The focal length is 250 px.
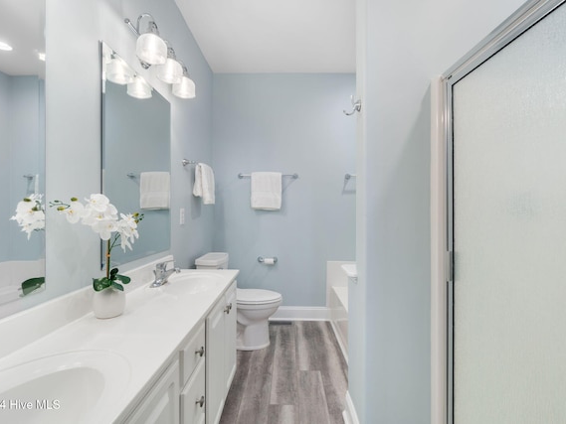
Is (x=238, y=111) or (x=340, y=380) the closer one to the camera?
(x=340, y=380)

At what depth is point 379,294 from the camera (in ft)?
3.76

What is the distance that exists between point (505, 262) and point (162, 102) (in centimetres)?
194

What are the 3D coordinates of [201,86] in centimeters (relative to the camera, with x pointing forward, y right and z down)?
(241, -77, -119)

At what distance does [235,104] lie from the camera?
2.78 meters

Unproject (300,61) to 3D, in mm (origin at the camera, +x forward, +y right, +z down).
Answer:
(2545, 186, -1531)

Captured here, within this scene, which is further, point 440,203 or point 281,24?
point 281,24

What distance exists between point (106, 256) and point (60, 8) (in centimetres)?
92

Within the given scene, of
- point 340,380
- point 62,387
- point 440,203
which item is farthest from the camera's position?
point 340,380

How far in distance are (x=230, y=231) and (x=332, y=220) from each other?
3.70 ft

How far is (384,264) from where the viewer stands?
45.2 inches

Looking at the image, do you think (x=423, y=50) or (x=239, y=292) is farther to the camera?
(x=239, y=292)

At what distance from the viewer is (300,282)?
275 centimetres

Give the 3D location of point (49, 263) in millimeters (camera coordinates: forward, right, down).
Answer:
(878, -800, 178)

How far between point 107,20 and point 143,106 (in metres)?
0.40

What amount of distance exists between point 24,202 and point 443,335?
1622 millimetres

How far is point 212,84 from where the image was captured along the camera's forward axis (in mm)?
2763

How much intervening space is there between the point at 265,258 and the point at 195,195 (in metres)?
1.03

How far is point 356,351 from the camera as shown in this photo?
4.33ft

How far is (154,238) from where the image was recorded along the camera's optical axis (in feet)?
5.14

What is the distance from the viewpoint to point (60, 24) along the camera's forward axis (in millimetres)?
920

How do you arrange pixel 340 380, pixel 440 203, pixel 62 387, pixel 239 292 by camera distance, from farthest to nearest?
pixel 239 292, pixel 340 380, pixel 440 203, pixel 62 387

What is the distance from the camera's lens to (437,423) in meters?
1.09
